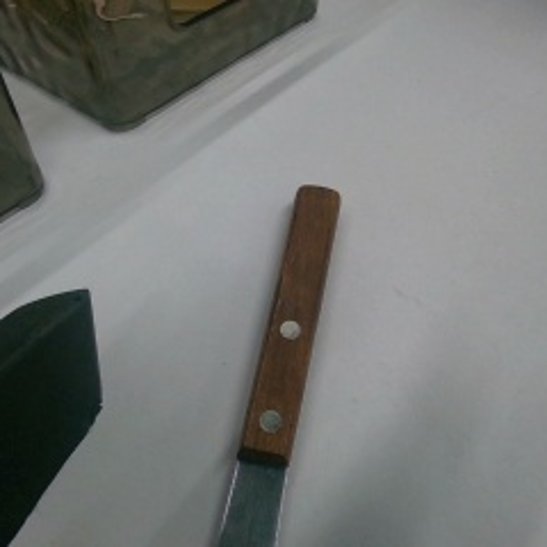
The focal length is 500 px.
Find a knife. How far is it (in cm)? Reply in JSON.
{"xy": [254, 504], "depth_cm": 11.9}
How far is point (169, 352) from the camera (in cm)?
14.9
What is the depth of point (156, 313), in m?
0.16
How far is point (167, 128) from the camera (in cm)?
21.2
